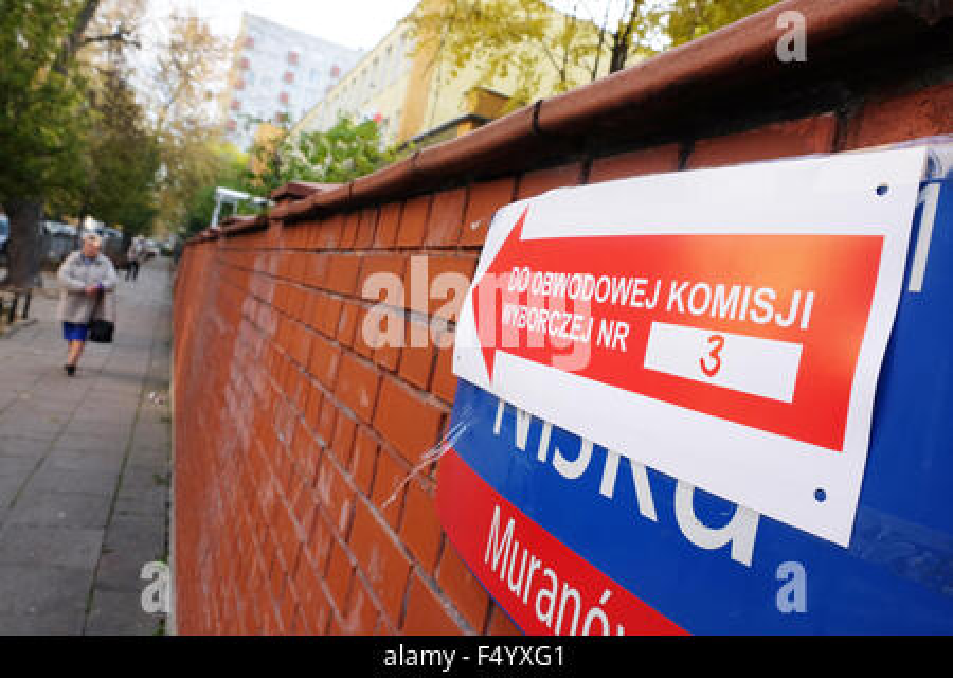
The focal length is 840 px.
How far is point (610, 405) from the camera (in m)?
0.73
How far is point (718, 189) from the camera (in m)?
0.72
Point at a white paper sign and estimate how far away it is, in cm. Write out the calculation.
Location: (708, 323)
Edge pixels: (462, 314), (890, 327)
Size in pixels = √((890 − 462)² + (327 − 314)²) = 428 px
Actual size ≈ 36.0 cm
Distance from the camera = focal length × actual size ÷ size in pixels = 840 × 36.0 ÷ 428 = 70.7 cm
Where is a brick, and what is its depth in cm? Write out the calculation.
Location: (767, 143)
Edge pixels: (689, 157), (835, 130)
Size in pixels = √((835 − 689)² + (157 − 130)²) = 148 px
Actual size ≈ 13.2 cm
Distance from the camera = focal length × actual size ÷ size in pixels = 840 × 13.2 ÷ 148 = 74.9 cm
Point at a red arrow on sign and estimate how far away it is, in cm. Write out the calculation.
Location: (689, 318)
Edge pixels: (473, 293), (862, 335)
Size in pixels = √((862 − 473)² + (335 − 293)²) = 391 px
Actual size ≈ 33.2 cm
Distance from the camera = focal length × actual size ÷ size in pixels = 840 × 33.2 ÷ 391 = 71.3 cm
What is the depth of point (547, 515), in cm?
76.0
